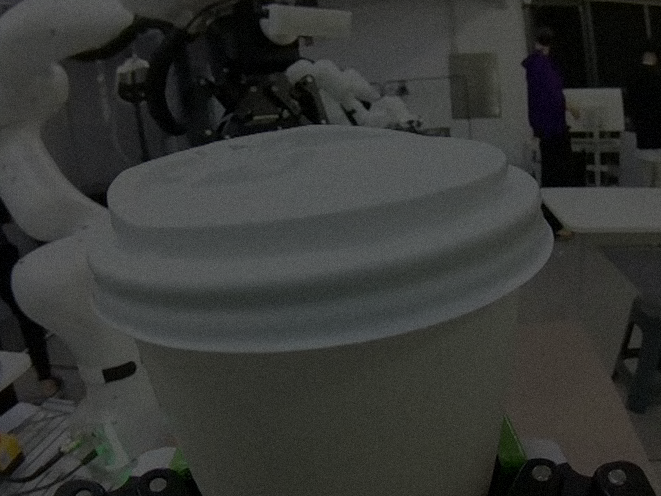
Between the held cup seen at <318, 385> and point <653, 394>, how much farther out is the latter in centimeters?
approximately 148.0 centimeters

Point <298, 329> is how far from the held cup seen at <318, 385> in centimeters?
approximately 1.0 centimeters

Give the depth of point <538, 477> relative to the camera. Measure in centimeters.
approximately 9.0 centimeters

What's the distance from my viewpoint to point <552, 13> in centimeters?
approximately 522.2 centimeters

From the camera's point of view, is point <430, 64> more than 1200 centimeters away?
nope

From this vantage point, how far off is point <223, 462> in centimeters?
approximately 7.7 centimeters

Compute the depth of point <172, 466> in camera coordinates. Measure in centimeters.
approximately 9.9 centimeters

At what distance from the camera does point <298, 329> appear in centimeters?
approximately 6.1 centimeters

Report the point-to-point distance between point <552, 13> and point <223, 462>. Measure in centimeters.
approximately 648.0 centimeters

